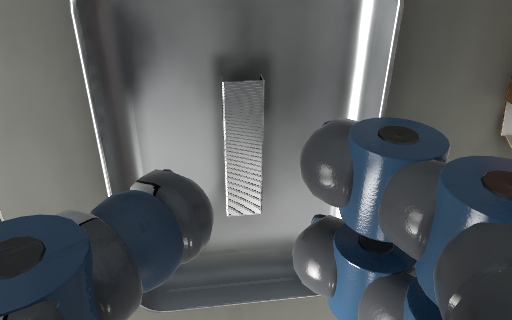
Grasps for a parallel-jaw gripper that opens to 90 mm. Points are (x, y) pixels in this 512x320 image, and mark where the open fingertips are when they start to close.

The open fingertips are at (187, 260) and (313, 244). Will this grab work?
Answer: No

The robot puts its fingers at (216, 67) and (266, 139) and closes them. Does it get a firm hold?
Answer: No

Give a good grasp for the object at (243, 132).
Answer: [[191, 148], [293, 142]]

